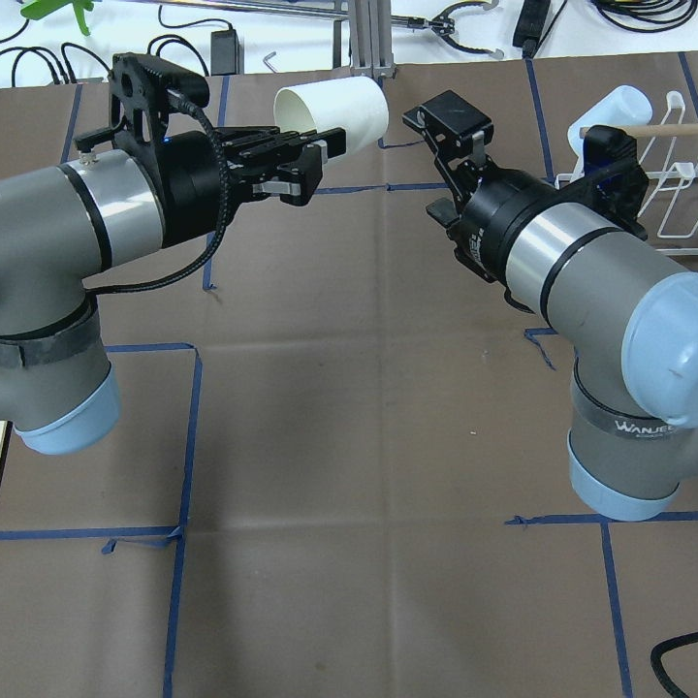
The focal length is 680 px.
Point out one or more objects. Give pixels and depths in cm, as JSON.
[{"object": "black power adapter", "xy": [227, 47], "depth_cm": 121.6}]
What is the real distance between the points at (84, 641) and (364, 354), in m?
0.460
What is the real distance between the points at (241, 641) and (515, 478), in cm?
35.9
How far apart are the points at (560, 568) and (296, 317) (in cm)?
44.8
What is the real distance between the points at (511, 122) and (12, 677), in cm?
96.7
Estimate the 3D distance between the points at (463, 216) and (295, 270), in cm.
48.3
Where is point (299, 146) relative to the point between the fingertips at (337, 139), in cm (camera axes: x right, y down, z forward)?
-2.9, 2.0, -4.4
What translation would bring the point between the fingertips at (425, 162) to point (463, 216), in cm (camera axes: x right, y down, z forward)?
1.9, 6.8, -10.4
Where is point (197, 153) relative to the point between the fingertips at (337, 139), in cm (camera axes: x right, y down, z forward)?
-9.4, 4.4, -10.9
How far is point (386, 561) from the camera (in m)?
0.768
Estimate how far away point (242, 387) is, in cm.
86.7
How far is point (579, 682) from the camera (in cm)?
71.1
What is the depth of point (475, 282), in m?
0.909
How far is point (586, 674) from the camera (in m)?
0.713
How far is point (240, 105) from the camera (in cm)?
106.4
